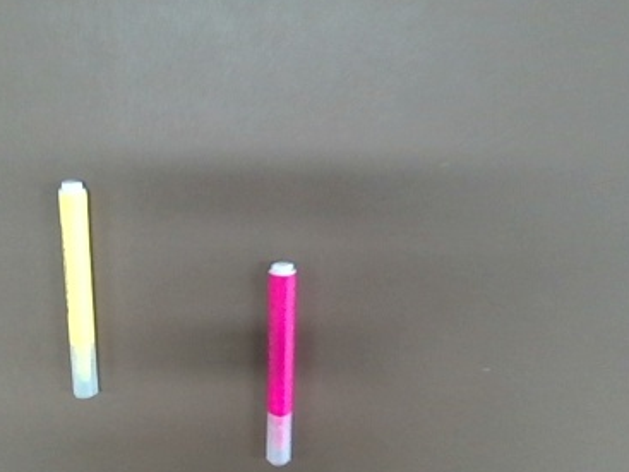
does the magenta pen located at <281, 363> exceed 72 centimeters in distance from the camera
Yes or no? No
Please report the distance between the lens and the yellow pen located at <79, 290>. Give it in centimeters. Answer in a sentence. Looking through the camera, the yellow pen located at <79, 290> is about 38.0 centimeters away.
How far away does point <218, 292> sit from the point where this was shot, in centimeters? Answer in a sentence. Point <218, 292> appears at a camera distance of 39.6 centimeters.
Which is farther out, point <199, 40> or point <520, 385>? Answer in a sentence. Seen from the camera, of point <199, 40> and point <520, 385> the further one is point <520, 385>.
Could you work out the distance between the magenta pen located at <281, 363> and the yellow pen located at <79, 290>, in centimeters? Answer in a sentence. The distance of the magenta pen located at <281, 363> from the yellow pen located at <79, 290> is about 12.9 centimeters.
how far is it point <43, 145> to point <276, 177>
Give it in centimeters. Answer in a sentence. Measured point to point, point <43, 145> and point <276, 177> are 13.3 centimeters apart.
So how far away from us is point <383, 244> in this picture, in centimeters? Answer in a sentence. The distance between the lens and point <383, 244> is 39.9 centimeters.
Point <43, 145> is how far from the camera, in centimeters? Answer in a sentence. The z-distance from the camera to point <43, 145> is 36.9 centimeters.
